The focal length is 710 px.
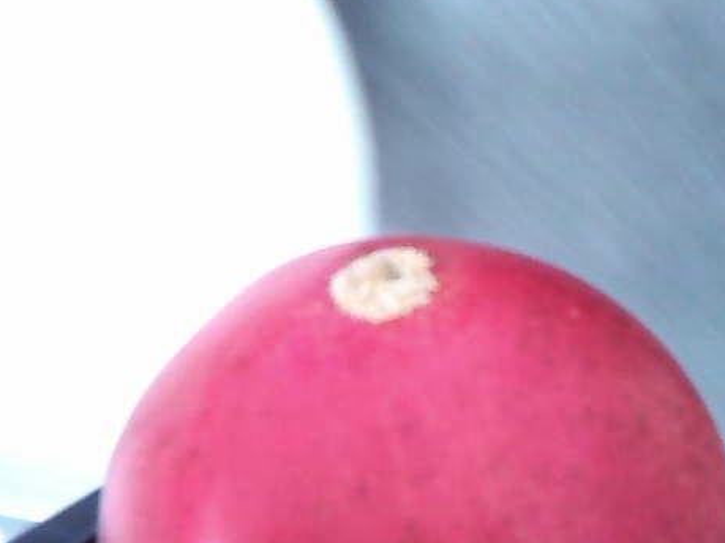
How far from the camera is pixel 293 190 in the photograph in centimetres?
19.6

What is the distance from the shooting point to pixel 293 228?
7.79 inches

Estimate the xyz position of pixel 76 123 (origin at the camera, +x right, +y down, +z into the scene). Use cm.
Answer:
(-8.0, -4.1, 21.0)

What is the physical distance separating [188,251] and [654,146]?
0.132 meters

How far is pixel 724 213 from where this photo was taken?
7.11 inches

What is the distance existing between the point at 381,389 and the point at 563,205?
0.135 meters

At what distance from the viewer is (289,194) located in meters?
0.197

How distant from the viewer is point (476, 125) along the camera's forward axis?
19.0 centimetres

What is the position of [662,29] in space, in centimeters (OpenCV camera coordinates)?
(7.5, -6.0, 17.5)

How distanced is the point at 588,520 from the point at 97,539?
59mm

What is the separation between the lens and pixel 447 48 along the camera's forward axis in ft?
0.615

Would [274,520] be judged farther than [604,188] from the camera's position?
No

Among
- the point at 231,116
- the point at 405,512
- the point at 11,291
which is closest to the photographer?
the point at 405,512

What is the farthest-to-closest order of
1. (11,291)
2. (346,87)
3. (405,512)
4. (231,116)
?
1. (11,291)
2. (231,116)
3. (346,87)
4. (405,512)

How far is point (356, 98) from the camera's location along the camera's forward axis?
0.195 m

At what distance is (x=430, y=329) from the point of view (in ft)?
0.237

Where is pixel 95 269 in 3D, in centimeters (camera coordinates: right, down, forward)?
(-7.9, -0.1, 21.9)

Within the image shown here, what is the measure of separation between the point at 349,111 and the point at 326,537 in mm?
132

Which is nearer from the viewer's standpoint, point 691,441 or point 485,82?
point 691,441

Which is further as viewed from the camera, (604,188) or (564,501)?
(604,188)

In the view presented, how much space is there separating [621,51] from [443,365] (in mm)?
139

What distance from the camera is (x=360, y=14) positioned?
7.50 inches

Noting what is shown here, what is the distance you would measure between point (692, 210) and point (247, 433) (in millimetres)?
152
